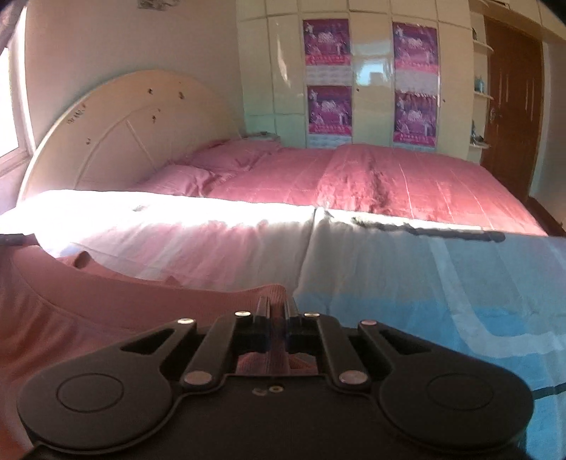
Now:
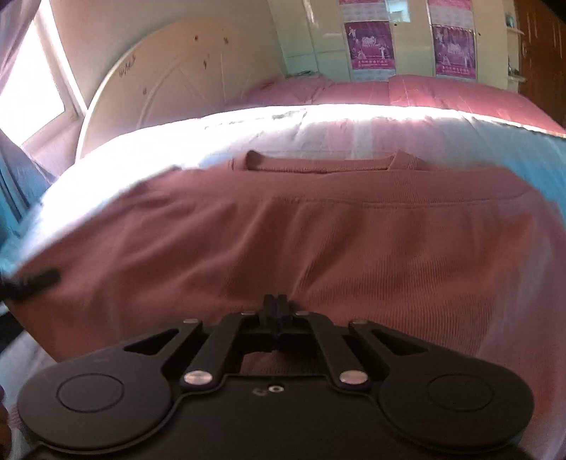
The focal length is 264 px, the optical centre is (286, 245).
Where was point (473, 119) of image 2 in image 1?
[323, 222]
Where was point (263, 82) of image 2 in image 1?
[215, 140]
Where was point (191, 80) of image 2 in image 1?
[136, 134]
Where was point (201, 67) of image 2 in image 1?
[149, 121]
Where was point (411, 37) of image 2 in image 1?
[372, 103]
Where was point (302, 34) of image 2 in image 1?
[266, 94]
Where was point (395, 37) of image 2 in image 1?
[356, 103]
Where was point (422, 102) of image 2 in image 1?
[354, 177]
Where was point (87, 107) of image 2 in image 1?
[36, 148]
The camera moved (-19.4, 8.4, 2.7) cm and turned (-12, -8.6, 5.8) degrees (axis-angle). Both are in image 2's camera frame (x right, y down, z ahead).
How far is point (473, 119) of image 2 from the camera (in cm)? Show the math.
Same point in image 1: (323, 222)
Lens distortion: too large to triangulate
Estimated depth ≈ 29.0 cm
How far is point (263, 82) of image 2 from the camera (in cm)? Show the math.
Same point in image 1: (215, 140)
Lens distortion: too large to triangulate
Estimated depth ≈ 166.5 cm
